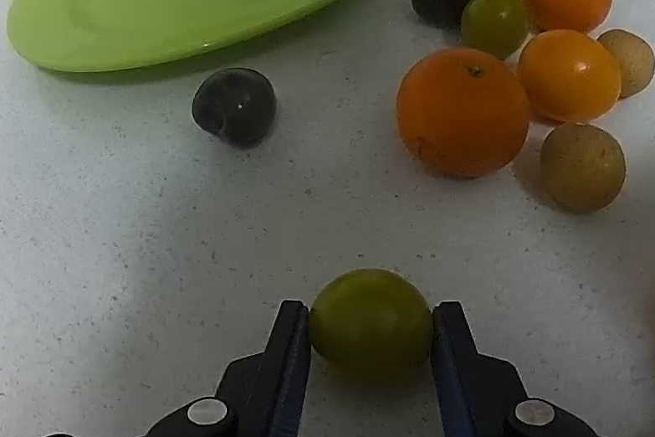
If the small orange near <461, 110> swapped spots with whatever lies at the centre of the frame, would the centre item head left or right?
(A) right
(B) left
Answer: (A)
If pixel rows were numbered from the bottom of the photo upward, which of the green fruit near <368, 321> or the small orange near <461, 110> would sit on a lower-numbered row?
(A) the green fruit
(B) the small orange
Answer: (A)
